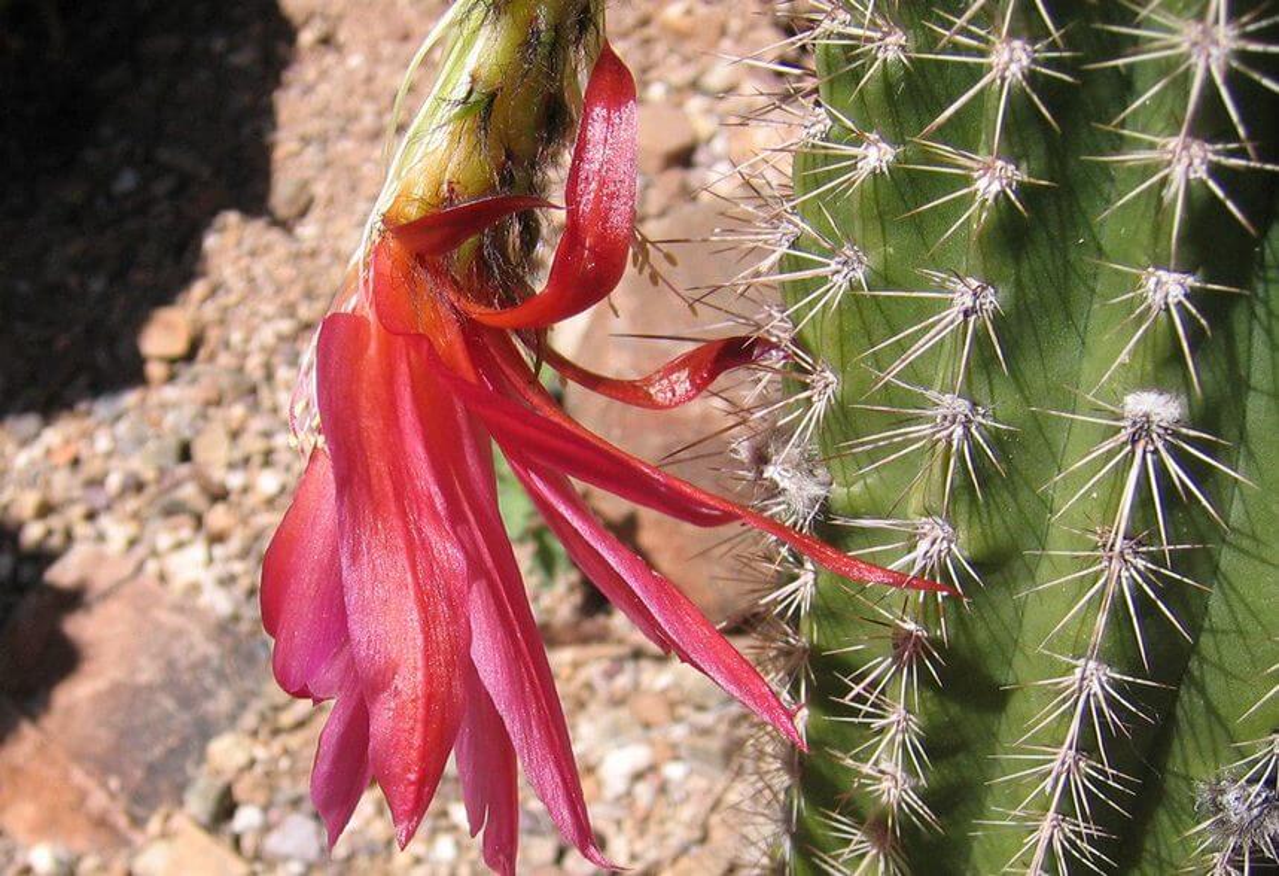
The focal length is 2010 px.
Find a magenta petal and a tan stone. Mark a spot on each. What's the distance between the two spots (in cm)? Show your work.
Magenta petal: pixel (393, 560), depth ≈ 22.2 cm
Tan stone: pixel (663, 426), depth ≈ 44.5 cm
Offset in the image plane ≈ 3.6 cm
Depth offset = 44.5 - 22.2 = 22.3 cm
Total distance = √(offset in the image plane² + depth offset²) = √(3.6² + 22.3²) = 22.6 cm
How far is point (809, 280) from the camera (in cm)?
25.1
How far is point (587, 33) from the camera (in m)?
0.24
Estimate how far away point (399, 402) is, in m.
0.23
